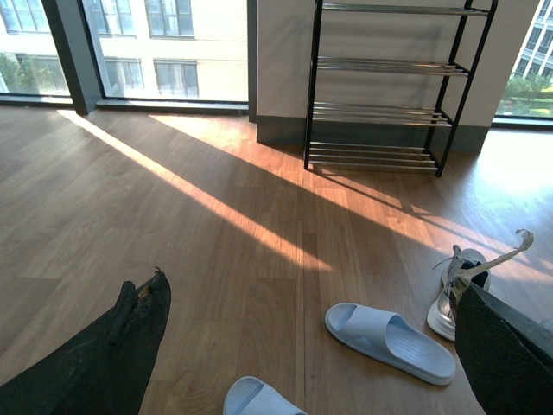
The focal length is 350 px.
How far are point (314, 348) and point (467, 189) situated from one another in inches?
32.90

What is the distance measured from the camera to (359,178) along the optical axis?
119.9 centimetres

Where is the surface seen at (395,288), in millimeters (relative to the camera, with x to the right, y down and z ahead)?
(270, 172, 778)

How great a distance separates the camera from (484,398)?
83mm

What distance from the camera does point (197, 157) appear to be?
130.8 cm

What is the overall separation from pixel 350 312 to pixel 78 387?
2.179 feet

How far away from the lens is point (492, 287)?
776mm

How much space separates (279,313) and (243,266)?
15.9 cm

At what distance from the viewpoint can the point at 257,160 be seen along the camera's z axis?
1297 millimetres

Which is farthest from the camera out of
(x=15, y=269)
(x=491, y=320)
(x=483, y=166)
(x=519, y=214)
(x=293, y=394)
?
(x=483, y=166)

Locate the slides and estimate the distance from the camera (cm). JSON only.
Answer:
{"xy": [390, 341], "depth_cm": 62.9}

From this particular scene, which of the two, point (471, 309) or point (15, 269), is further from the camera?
point (15, 269)

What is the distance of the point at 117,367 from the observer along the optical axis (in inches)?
2.86

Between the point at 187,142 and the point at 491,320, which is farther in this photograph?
the point at 187,142

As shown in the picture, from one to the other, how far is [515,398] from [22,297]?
897 mm

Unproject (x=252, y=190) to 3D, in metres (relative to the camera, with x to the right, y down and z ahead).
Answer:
(-0.075, -0.070, 1.110)

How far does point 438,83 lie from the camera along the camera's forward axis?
1.30 metres

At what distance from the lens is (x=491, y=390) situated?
0.08m
